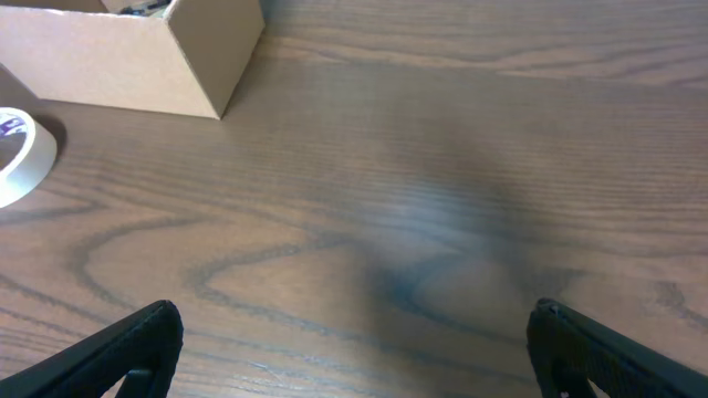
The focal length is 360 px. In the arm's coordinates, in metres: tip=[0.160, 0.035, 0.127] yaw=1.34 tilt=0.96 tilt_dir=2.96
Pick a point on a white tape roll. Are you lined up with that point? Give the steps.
White tape roll: at (25, 166)
Spot straight below the gripper: (366, 373)
Error right in the image ≈ -0.270 m
Error up in the image ≈ 0.145 m
Image right, in the arm's axes = (cos(yaw), sin(yaw)) = (cos(1.34), sin(1.34)) = (0.229, 0.973)
Image up, in the arm's axes = (-sin(yaw), cos(yaw)) = (-0.973, 0.229)
Move = error right · image right + error up · image up = -0.270 · (0.229, 0.973) + 0.145 · (-0.973, 0.229) = (-0.203, -0.230) m
Target = tip + move = (0.160, 0.035) + (-0.203, -0.230) = (-0.043, -0.195) m
Length of the move = √((-0.203)² + (-0.230)²) = 0.307 m
Lined up (within 0.02 m)? 0.307 ≥ 0.02, so no
